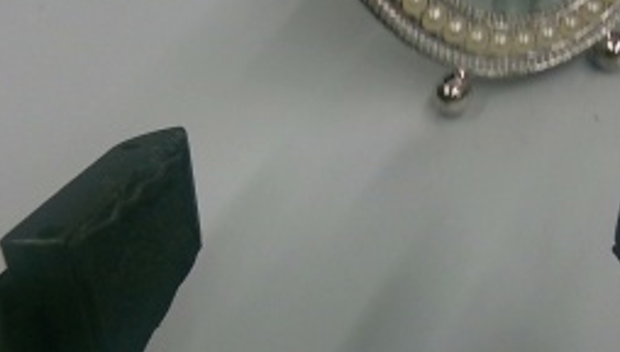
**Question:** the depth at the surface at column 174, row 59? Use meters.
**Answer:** about 0.211 m

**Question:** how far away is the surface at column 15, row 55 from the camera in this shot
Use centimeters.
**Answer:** about 22.9 cm

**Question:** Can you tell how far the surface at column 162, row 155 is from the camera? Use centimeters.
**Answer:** about 8.9 cm

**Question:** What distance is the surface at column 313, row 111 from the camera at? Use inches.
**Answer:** about 7.2 in

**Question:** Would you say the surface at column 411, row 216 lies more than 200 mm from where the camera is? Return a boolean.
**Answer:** false

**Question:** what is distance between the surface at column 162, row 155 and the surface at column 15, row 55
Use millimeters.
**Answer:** about 174 mm

